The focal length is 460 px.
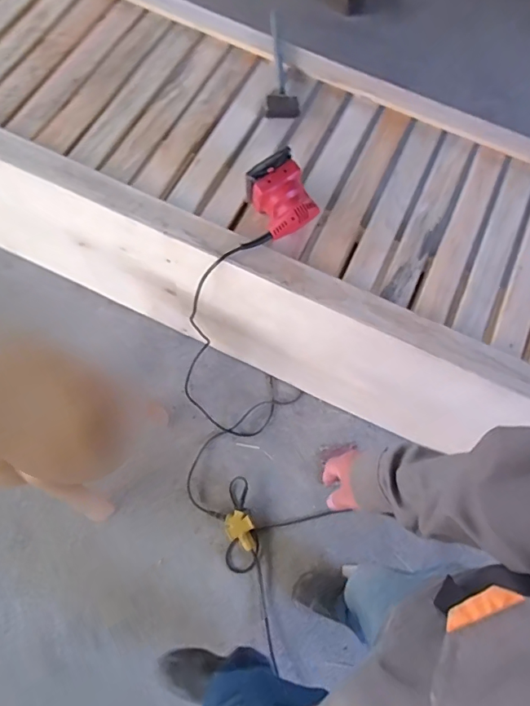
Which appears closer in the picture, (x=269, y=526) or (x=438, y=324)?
(x=438, y=324)

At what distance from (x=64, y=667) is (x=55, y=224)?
1102mm

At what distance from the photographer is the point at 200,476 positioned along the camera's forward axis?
4.210 feet

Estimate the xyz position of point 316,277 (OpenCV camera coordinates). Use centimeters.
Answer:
(10.1, -14.8, 89.9)

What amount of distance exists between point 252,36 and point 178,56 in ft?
0.61

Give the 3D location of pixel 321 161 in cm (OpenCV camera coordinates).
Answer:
(12.9, -43.7, 104.4)

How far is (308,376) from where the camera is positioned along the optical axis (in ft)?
4.17

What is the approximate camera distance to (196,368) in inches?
55.26

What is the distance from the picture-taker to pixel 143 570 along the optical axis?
48.64 inches

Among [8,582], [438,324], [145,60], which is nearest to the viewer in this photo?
[438,324]

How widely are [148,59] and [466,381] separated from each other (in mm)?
1018

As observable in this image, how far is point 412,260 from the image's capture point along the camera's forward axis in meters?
0.95

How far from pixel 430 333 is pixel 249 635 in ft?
2.97

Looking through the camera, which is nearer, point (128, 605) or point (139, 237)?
point (139, 237)

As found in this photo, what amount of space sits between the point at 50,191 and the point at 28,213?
0.21m

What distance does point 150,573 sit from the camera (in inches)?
48.48

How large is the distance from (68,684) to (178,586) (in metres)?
0.34

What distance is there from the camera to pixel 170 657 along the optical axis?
1011 millimetres

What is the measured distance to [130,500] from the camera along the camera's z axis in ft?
4.17

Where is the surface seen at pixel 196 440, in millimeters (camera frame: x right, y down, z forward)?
(-201, 255, 1337)

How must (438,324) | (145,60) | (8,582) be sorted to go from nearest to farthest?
(438,324), (145,60), (8,582)

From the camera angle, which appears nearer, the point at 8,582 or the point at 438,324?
the point at 438,324

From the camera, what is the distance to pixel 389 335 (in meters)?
0.87
